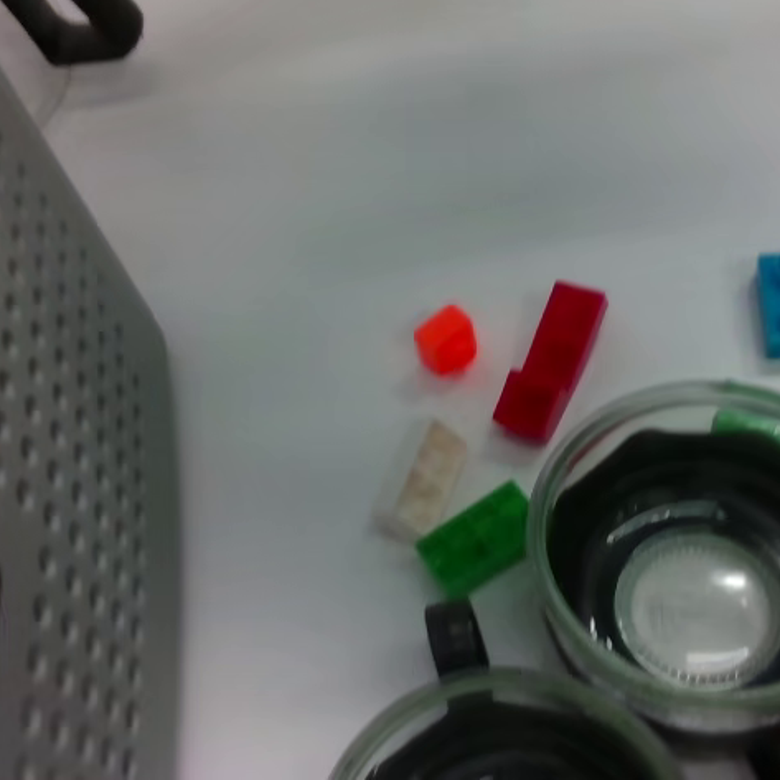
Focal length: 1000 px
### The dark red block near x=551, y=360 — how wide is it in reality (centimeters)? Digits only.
1.7

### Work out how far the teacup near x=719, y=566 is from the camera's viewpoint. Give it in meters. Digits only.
0.254

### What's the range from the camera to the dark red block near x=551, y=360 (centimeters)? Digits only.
28.8

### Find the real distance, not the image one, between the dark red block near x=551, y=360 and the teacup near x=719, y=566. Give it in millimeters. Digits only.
73

